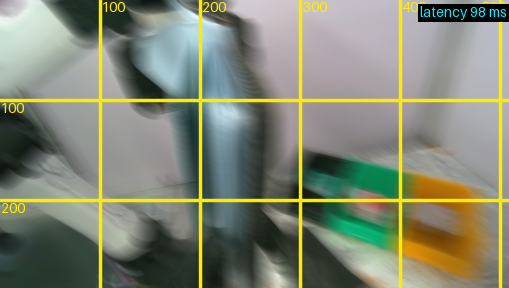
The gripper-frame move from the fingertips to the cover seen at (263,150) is 0 centimeters to the right, 4 centimeters up and 1 centimeter back.
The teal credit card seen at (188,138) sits 5 centimeters from the gripper's fingertips.
